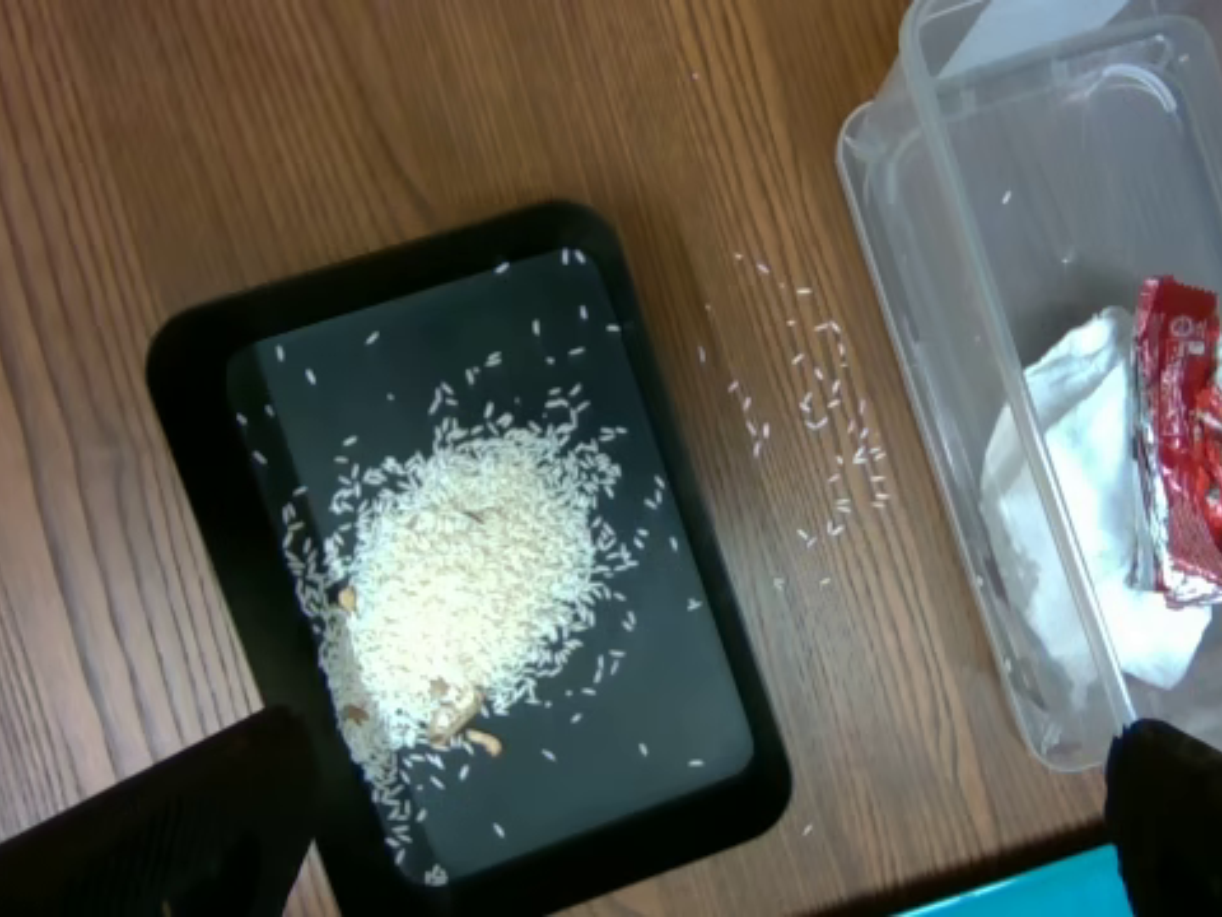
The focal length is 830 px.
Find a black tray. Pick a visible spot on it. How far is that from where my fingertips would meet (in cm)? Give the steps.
Where the fingertips would meet: pixel (710, 755), depth ~ 9.5 cm
Black tray: pixel (609, 813), depth ~ 36.9 cm
Ahead = object depth - fingertip depth = 36.9 - 9.5 = 27.4 cm
Right of the fingertips ~ -4.8 cm
Down from the fingertips ~ 12.3 cm
Total distance = sqrt(ahead**2 + right**2 + down**2) = sqrt(27.4**2 + (-4.8)**2 + 12.3**2) = 30.4 cm
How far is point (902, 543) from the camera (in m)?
0.383
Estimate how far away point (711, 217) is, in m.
0.370
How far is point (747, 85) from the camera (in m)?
0.370
